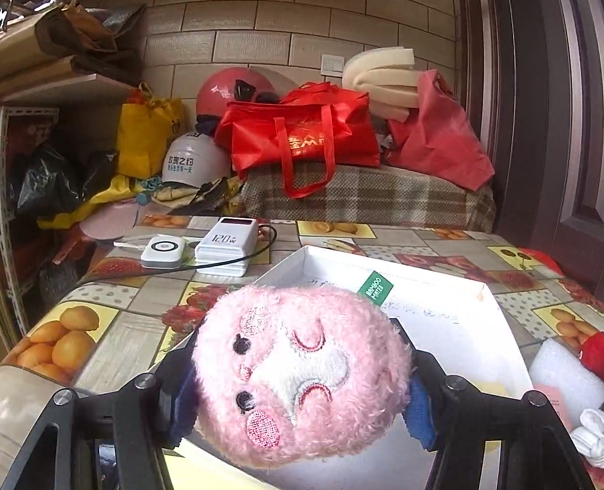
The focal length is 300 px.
> Estimate the extra distance from the camera to the spot at (153, 172) compared with the spot at (172, 444). [centimetres]
~71.7 centimeters
> How far does the camera sit from the spot at (151, 144)? [centimetres]
~73.8 centimeters
> Where along the depth axis is the spot at (310, 19), counting from the camera? [centimetres]
~87.3 centimeters
> Let me know the depth of the spot at (341, 153). [centimetres]
~71.0 centimeters
> What is the distance between the camera and the spot at (281, 147)? [centimetres]
~67.7 centimeters
